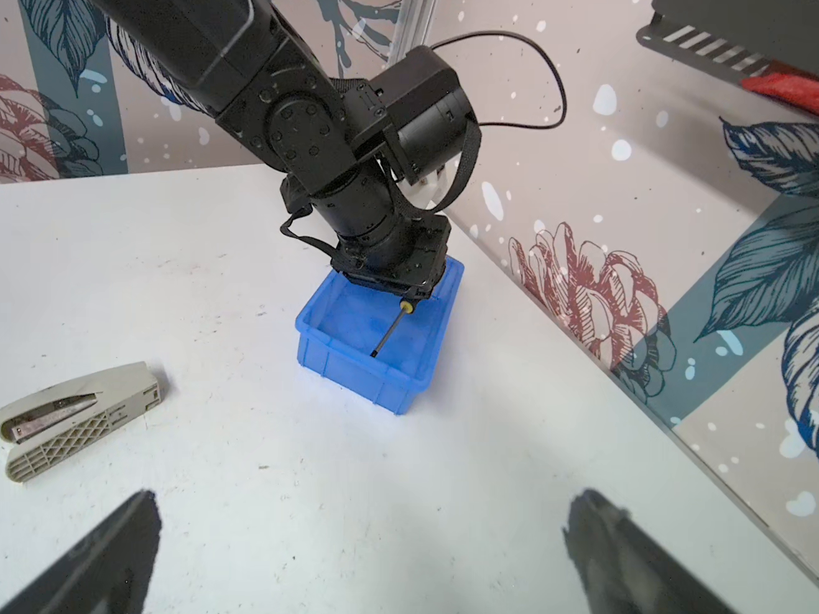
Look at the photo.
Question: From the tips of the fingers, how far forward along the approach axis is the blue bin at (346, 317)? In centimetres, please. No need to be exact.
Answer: It's 34cm.

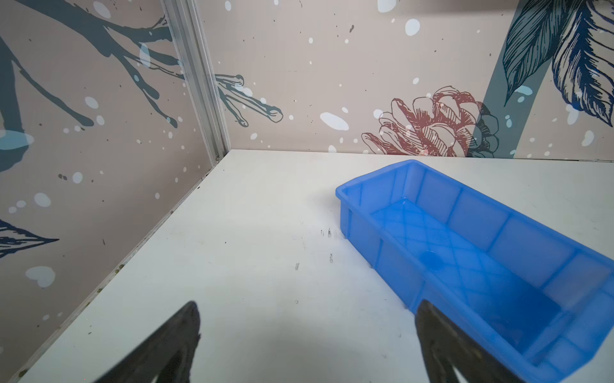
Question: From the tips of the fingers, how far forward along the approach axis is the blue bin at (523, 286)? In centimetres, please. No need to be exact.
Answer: It's 8cm.

